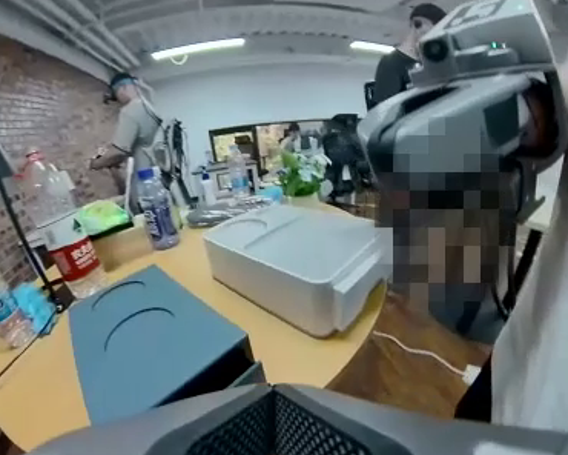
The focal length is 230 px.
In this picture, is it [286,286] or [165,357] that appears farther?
[286,286]

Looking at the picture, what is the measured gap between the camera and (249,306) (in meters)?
0.330

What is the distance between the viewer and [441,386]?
0.799 meters

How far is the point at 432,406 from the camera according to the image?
2.382 feet

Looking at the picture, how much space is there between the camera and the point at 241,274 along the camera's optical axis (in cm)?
33.1

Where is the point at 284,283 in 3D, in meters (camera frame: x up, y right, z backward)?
(-0.066, 0.001, -0.267)

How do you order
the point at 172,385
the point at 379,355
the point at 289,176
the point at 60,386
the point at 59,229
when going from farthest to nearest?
the point at 379,355
the point at 289,176
the point at 59,229
the point at 60,386
the point at 172,385

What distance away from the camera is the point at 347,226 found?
0.361 meters

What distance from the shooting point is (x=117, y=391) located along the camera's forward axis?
0.127 meters

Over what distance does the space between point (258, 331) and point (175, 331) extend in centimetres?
12.1

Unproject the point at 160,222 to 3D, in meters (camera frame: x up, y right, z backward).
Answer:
(0.021, -0.323, -0.562)

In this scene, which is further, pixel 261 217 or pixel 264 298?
pixel 261 217

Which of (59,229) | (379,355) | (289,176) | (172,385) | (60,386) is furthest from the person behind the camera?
(379,355)

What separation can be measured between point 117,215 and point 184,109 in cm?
350.4

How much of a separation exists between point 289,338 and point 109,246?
1.682 ft

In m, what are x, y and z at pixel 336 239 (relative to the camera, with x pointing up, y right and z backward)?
(-0.015, 0.075, -0.324)

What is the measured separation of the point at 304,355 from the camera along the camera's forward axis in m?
0.240

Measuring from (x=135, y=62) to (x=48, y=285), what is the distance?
3566mm

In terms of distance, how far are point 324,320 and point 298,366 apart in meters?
0.060

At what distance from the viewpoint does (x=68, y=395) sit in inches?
6.60

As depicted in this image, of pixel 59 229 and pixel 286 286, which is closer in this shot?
pixel 286 286

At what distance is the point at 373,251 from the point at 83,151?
2.823m

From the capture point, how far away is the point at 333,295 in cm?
23.6
